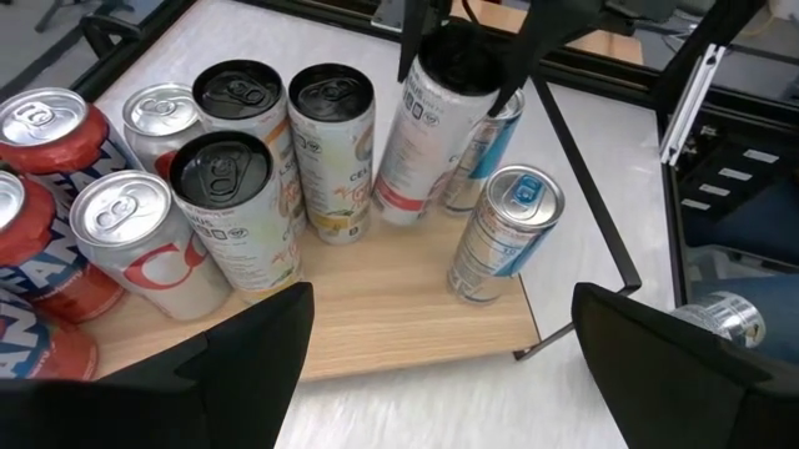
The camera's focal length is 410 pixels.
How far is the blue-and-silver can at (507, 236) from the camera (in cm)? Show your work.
Actual size ≈ 4.9 cm
Opposite edges: (470, 217), (534, 250)
Apparent size = √((534 - 470)² + (250 - 217)²) = 72 px
Depth = focal length · actual size / apparent size = 410 · 4.9 / 72 = 27.9 cm
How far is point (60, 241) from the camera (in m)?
0.254
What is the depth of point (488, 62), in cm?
24.9
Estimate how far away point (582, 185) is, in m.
0.270
